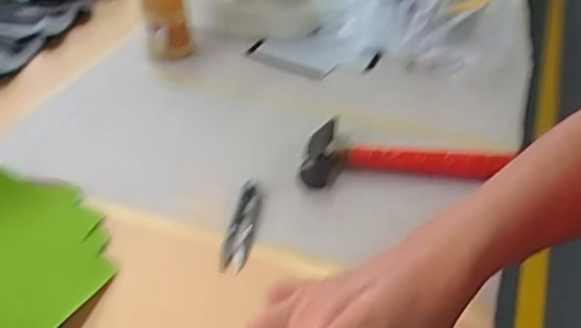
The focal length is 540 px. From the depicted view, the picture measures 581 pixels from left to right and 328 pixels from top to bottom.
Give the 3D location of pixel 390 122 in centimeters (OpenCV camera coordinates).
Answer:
(11.6, -4.8, 63.5)

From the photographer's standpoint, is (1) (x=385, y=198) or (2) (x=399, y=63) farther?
(2) (x=399, y=63)

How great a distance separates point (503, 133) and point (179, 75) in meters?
0.449

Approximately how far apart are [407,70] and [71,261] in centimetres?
45.8

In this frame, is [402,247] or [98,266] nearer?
[402,247]

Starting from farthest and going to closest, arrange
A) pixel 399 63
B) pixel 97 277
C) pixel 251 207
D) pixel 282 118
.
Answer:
pixel 282 118 → pixel 399 63 → pixel 251 207 → pixel 97 277

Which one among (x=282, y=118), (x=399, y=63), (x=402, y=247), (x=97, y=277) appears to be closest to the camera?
(x=402, y=247)

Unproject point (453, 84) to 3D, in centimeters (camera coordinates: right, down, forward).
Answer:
(19.2, -9.4, 64.5)

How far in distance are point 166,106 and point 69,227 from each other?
1.259 ft

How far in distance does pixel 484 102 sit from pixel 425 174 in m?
0.208

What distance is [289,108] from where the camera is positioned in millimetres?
757

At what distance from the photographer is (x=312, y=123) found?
2.570 feet

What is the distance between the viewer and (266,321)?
320mm

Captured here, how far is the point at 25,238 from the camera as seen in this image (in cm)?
45.6

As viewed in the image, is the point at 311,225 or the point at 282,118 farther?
the point at 282,118

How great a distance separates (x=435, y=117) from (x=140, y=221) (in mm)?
367

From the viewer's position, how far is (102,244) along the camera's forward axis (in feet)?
1.511

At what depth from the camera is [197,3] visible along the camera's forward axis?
728 millimetres

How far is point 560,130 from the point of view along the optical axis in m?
0.365

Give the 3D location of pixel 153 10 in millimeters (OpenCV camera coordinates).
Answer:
(-173, -193, 683)

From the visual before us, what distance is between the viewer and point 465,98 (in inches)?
26.08

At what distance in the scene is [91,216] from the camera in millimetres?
487

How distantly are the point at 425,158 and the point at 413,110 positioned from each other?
12.2 cm
